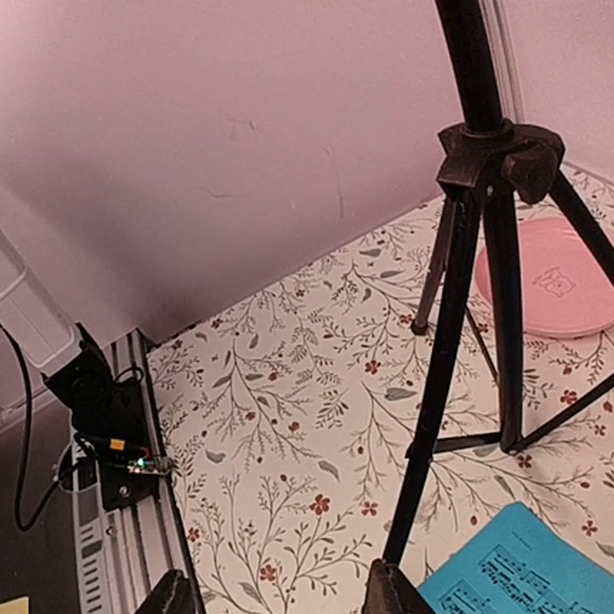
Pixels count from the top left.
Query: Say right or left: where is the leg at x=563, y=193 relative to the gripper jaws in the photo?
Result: Right.
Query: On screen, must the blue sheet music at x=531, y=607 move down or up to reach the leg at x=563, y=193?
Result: Up.
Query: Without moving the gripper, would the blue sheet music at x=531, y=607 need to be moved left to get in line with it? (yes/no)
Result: Yes.
